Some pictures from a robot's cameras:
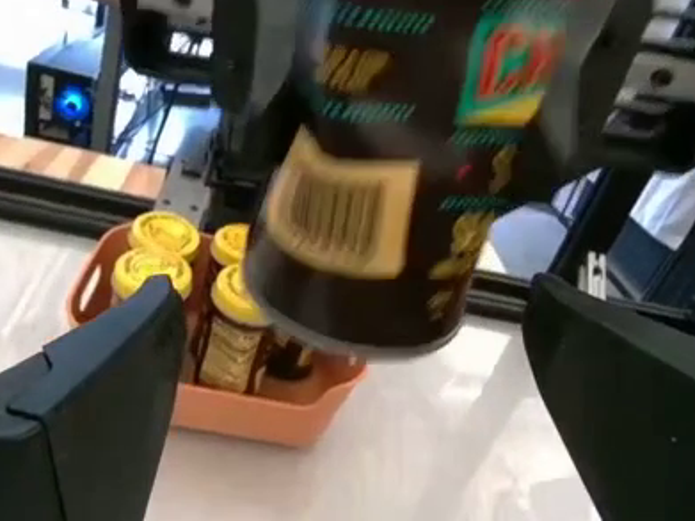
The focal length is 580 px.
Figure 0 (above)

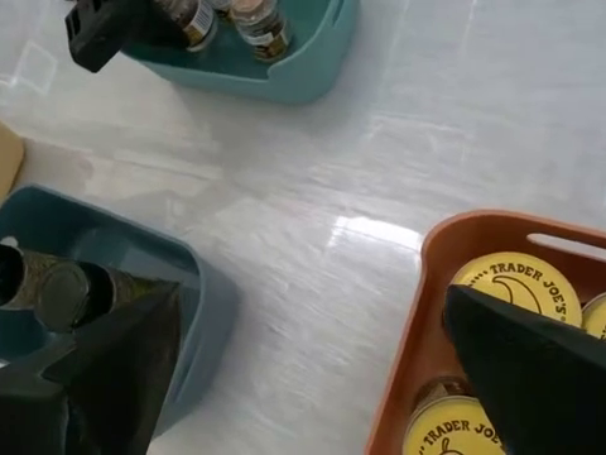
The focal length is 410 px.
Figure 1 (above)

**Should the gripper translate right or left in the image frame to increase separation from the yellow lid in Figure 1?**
left

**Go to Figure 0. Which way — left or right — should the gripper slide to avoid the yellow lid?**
right

